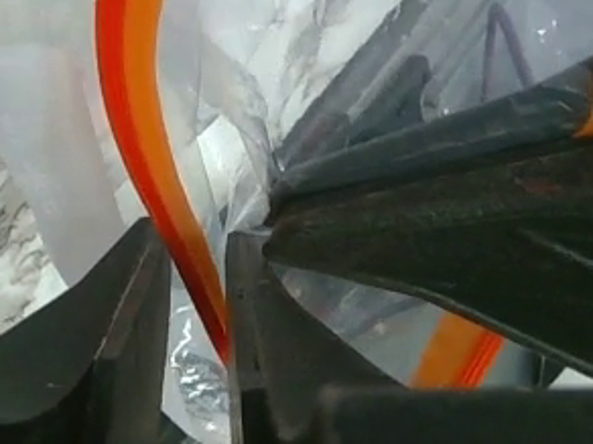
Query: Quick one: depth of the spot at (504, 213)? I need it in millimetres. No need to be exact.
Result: about 109 mm
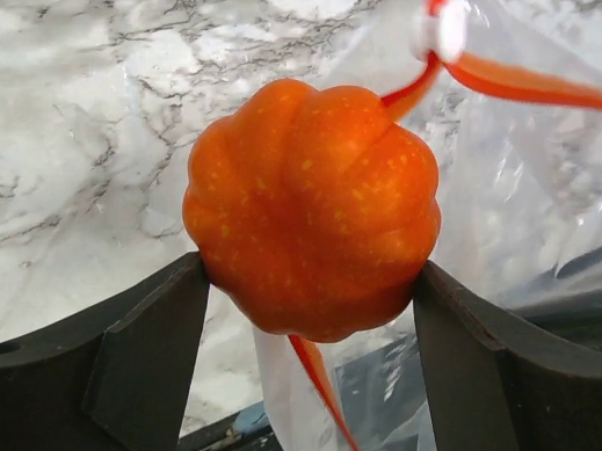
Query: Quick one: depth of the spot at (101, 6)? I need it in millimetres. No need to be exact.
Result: about 267 mm
